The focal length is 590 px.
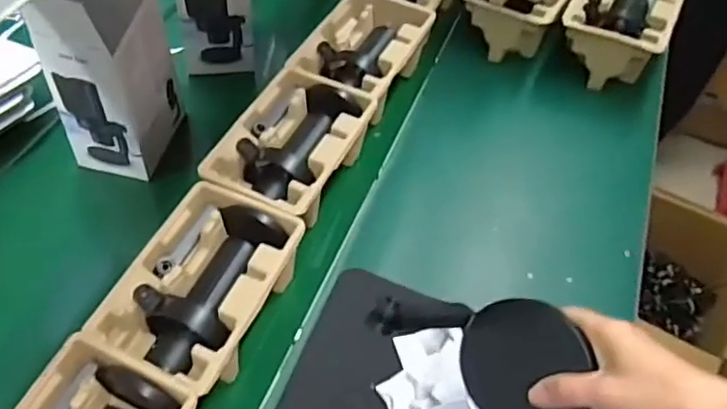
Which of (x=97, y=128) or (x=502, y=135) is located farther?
(x=502, y=135)

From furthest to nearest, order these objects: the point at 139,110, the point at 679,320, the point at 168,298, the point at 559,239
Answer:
the point at 679,320
the point at 559,239
the point at 139,110
the point at 168,298

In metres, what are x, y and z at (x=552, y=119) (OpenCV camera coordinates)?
(0.307, -0.142, 1.020)

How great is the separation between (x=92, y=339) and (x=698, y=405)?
49.2 centimetres

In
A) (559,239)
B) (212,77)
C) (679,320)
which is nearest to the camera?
(559,239)

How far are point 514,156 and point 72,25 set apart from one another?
68.3 centimetres

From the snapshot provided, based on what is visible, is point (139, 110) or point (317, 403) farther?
point (139, 110)

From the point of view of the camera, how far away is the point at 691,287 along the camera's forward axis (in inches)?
61.27

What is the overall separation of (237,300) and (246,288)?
0.60 inches

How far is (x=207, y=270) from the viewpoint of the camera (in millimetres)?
651

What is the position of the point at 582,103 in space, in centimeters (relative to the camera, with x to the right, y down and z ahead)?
(35.5, -16.7, 102.4)

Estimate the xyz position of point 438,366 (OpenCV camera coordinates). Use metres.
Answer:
(0.076, 0.170, 0.648)

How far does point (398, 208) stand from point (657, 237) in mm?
1002

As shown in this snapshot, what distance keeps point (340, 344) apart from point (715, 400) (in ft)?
1.27

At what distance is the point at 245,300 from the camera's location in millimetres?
599

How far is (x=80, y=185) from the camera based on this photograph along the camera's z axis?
86.3 centimetres

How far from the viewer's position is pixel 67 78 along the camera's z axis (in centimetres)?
69.4

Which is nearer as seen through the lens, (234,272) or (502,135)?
(234,272)

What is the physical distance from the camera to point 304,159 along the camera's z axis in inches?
29.23

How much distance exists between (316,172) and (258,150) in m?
0.09

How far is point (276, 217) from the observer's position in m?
0.67

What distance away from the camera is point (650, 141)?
0.94 metres

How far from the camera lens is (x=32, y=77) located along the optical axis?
80.8 cm
